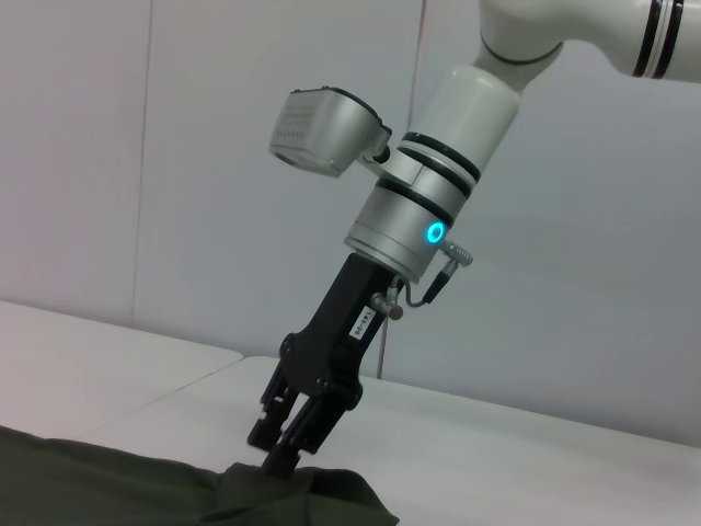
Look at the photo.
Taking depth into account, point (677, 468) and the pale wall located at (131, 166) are 75.6 cm apart.
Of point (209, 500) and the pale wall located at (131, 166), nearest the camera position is point (209, 500).
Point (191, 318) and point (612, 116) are 59.1 cm apart.
